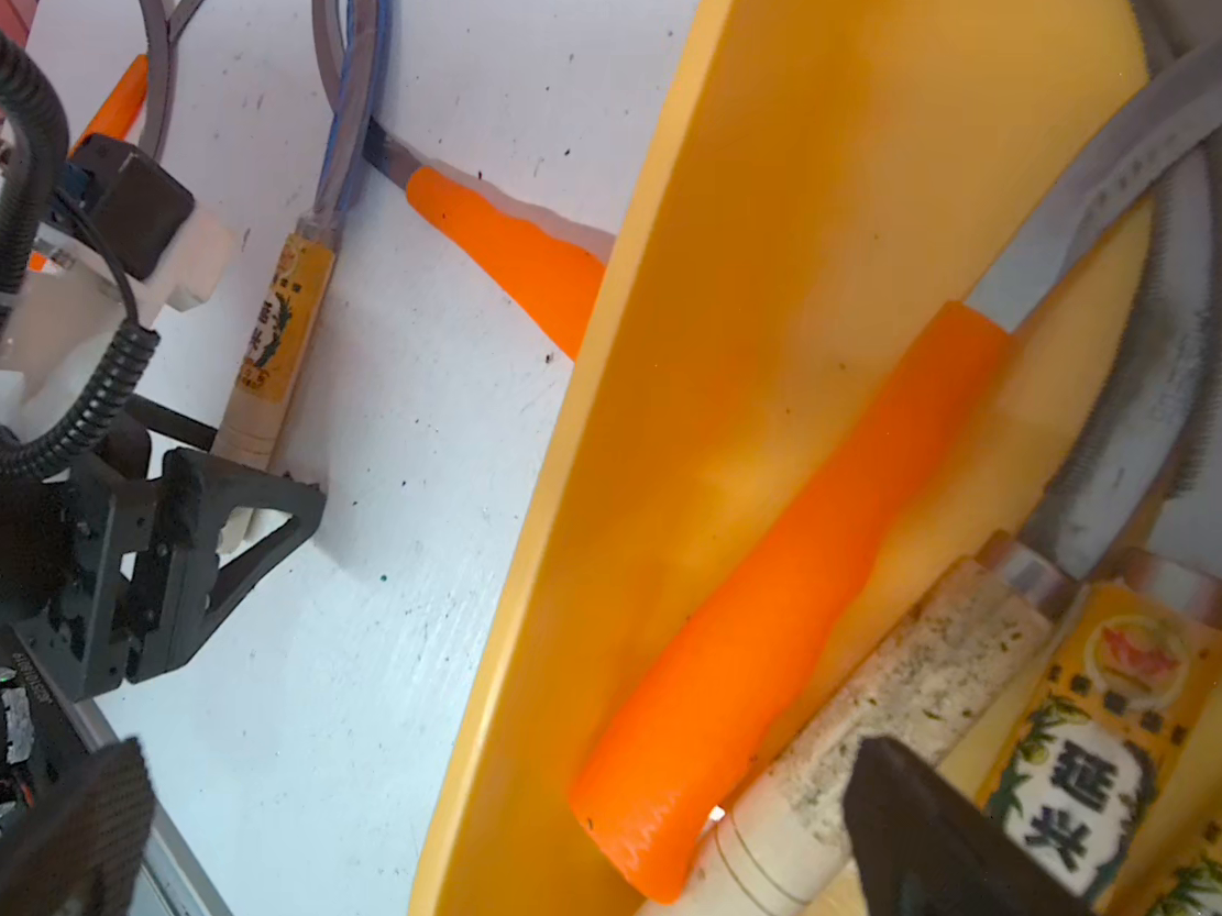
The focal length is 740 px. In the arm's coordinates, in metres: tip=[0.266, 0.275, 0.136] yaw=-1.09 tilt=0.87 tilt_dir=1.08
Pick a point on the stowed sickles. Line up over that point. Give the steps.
Stowed sickles: pixel (1107, 732)
Where the gripper would land: (736, 677)
Offset right in the image ≈ 0.067 m
Offset up in the image ≈ -0.002 m
Image right, in the arm's axes = (cos(yaw), sin(yaw)) = (cos(-1.09), sin(-1.09)) = (0.462, -0.887)
Image up, in the arm's axes = (-sin(yaw), cos(yaw)) = (0.887, 0.462)
Move = offset right × image right + offset up × image up = 0.067 × (0.462, -0.887) + (-0.002) × (0.887, 0.462) = (0.029, -0.060) m
New position = tip + move = (0.266, 0.275) + (0.029, -0.060) = (0.295, 0.215) m
Distance to move = √(0.029² + (-0.060)²) = 0.067 m
Lined up to begin with (within 0.02 m)? 0.067 ≥ 0.02, so no
